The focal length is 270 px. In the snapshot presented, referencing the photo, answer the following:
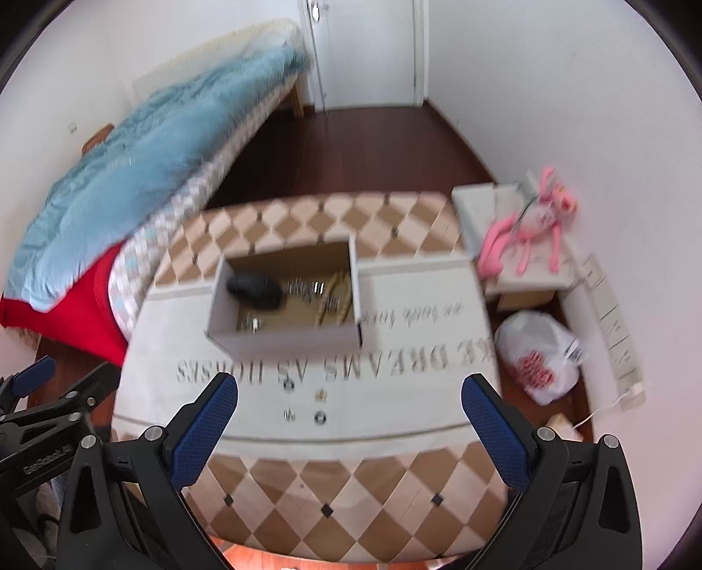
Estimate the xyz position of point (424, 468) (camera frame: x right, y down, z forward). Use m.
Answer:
(0.083, 0.186, 0.246)

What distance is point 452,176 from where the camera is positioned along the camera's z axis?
1258 millimetres

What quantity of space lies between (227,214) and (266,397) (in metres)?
0.39

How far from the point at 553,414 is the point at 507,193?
763mm

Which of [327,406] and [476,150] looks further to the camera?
[476,150]

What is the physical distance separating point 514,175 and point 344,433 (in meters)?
1.15

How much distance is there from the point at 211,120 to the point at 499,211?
3.212 ft

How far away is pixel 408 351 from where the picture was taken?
0.32m

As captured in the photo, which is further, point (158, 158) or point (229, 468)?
point (158, 158)

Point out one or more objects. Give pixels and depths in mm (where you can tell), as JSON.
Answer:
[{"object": "open cardboard box", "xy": [285, 341], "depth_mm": 298}, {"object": "silver chain", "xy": [305, 287]}, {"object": "bead bracelet", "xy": [336, 296]}, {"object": "pink plush toy", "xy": [527, 224], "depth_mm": 681}, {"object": "table", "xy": [325, 504], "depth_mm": 232}, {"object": "white plastic bag", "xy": [540, 360], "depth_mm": 547}]

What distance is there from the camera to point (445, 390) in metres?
0.29

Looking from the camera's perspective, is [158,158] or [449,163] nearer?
[158,158]

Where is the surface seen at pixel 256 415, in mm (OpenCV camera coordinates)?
(-112, 143, 293)

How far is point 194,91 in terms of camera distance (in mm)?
1177

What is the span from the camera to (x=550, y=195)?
1.973 feet

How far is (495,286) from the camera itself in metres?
0.65

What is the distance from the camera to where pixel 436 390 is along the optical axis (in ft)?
0.96

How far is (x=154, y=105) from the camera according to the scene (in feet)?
3.81
